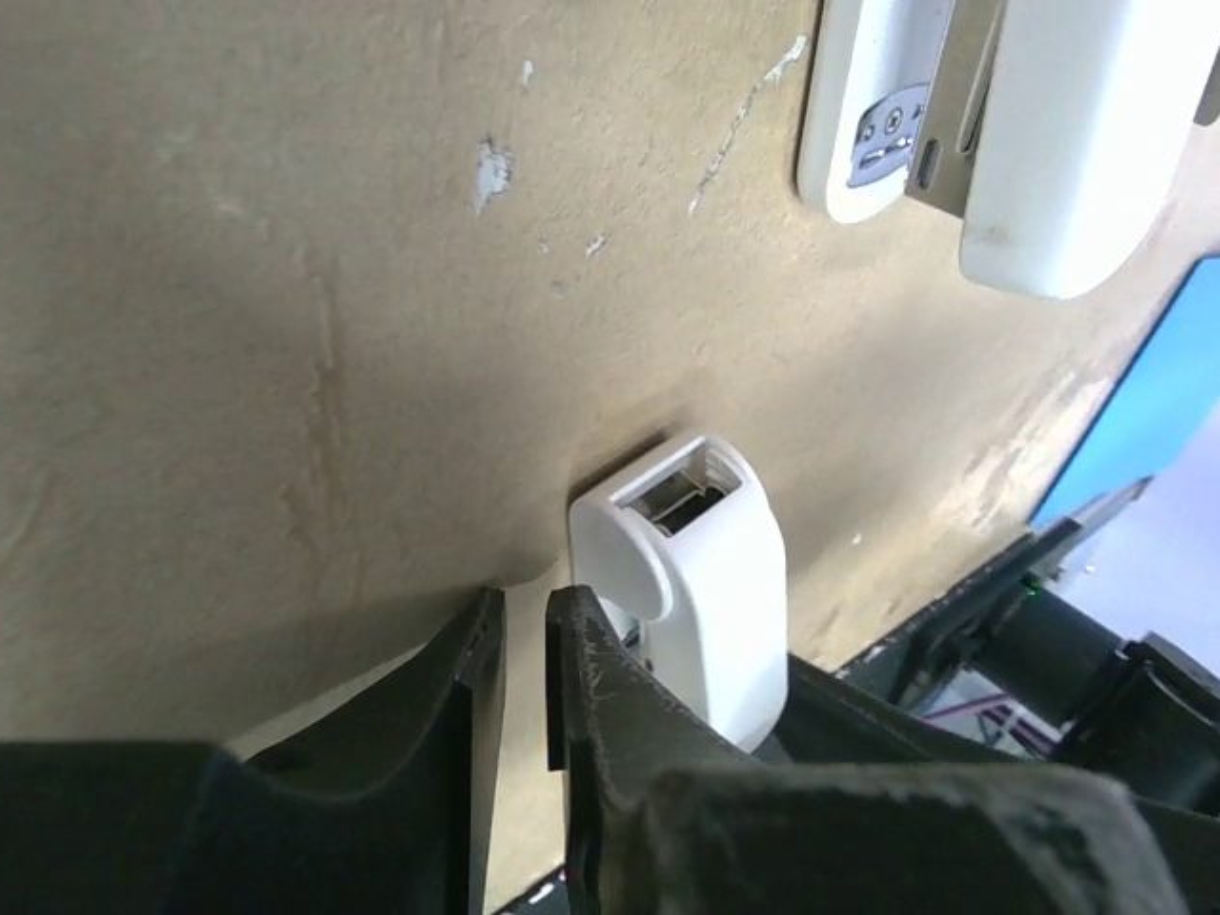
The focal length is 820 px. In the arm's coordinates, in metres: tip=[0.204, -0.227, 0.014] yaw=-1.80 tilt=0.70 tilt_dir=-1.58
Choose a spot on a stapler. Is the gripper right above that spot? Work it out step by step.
Stapler: at (1003, 109)
Where the gripper would land: (513, 580)
Error right in the picture: about 0.055 m
Error up in the picture: about 0.083 m
Picture right, in the arm's axes = (cos(yaw), sin(yaw)) = (cos(-1.80), sin(-1.80)) = (-0.227, -0.974)
Picture up, in the arm's axes = (-sin(yaw), cos(yaw)) = (0.974, -0.227)
Move = error right * picture right + error up * picture up = 0.055 * (-0.227, -0.974) + 0.083 * (0.974, -0.227) = (0.068, -0.072) m
Target = tip + move = (0.204, -0.227) + (0.068, -0.072) = (0.272, -0.299) m
Distance to move = sqrt(0.068^2 + (-0.072)^2) = 0.099 m
Lined up (within 0.02 m)? 0.099 >= 0.02, so no
